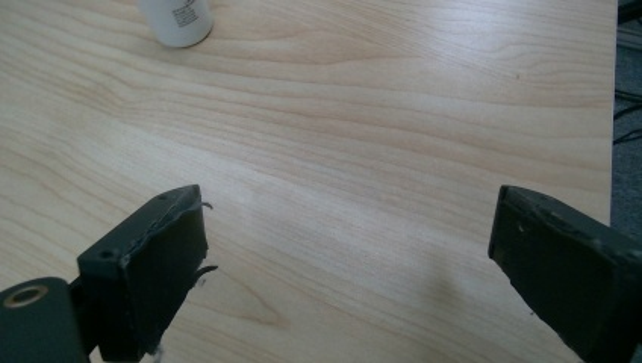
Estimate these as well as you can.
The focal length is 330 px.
Give me the depth of the bottle located at (x=179, y=18).
The range from the camera to the bottle located at (x=179, y=18) is 15.2 centimetres.
At what distance from the camera does point (x=365, y=112) appear?
In camera coordinates, point (x=365, y=112) has a depth of 14.5 centimetres.
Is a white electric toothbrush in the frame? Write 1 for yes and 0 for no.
0
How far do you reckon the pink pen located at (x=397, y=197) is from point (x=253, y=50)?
There isn't a pink pen in this view.
